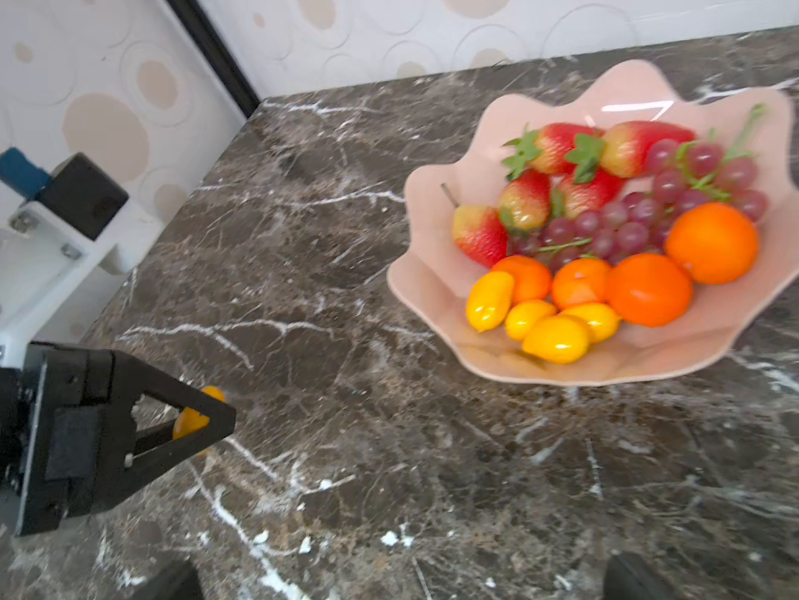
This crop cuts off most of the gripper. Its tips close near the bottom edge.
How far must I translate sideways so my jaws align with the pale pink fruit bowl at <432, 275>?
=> 2.4 centimeters to the right, more or less.
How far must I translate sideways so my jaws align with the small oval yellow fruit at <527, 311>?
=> 8.2 centimeters to the right, more or less.
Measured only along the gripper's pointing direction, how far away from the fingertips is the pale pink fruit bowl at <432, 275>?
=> Still 23.7 centimeters.
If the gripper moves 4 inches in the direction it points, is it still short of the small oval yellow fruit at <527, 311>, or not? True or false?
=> True
